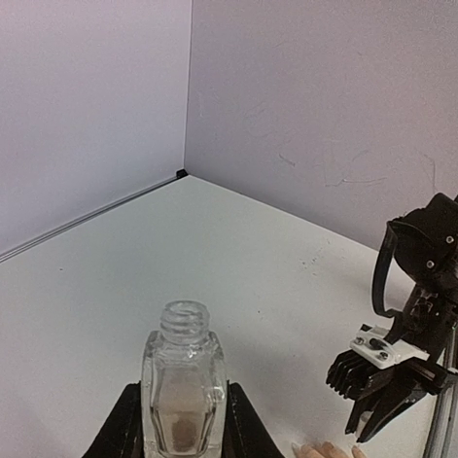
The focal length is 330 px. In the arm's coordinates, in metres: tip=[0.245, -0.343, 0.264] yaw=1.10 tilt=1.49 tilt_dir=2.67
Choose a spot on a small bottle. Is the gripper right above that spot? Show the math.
Small bottle: at (185, 378)
Spot straight below the gripper: (187, 394)
Offset right in the image ≈ -0.002 m
Offset up in the image ≈ -0.007 m (measured in the arm's xy plane; from this camera angle, the point appears above the landing spot)
Image right, in the arm's axes = (cos(yaw), sin(yaw)) = (cos(1.10), sin(1.10)) = (0.454, 0.891)
Image up, in the arm's axes = (-sin(yaw), cos(yaw)) = (-0.891, 0.454)
Move = offset right * image right + offset up * image up = -0.002 * (0.454, 0.891) + (-0.007) * (-0.891, 0.454) = (0.005, -0.005) m
Goal = tip + move = (0.245, -0.343) + (0.005, -0.005) = (0.250, -0.348) m
Length of the move = sqrt(0.005^2 + (-0.005)^2) = 0.007 m
Lined up (within 0.02 m)? 0.007 < 0.02, so yes
